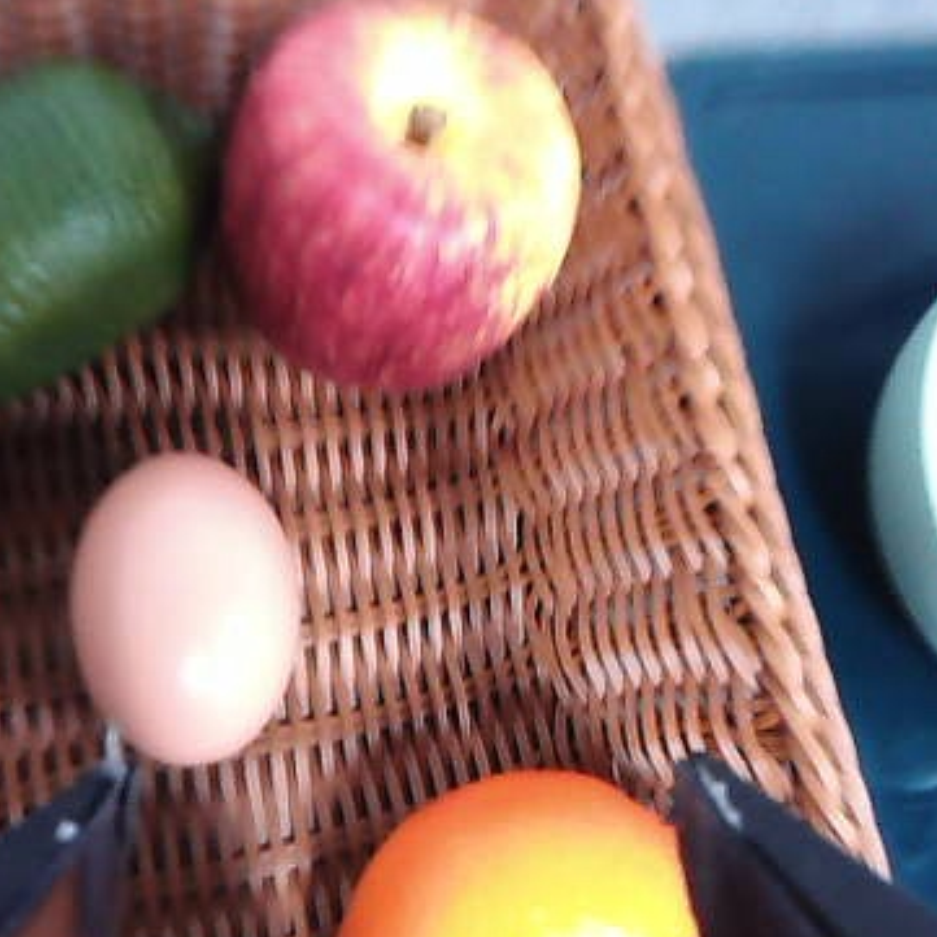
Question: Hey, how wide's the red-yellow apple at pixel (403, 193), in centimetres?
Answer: about 6.7 cm

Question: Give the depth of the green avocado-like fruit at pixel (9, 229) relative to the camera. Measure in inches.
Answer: about 8.2 in

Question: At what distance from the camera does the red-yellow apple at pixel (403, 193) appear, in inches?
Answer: about 8.2 in

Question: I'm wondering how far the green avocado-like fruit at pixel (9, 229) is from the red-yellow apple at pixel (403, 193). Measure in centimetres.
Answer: about 6.9 cm

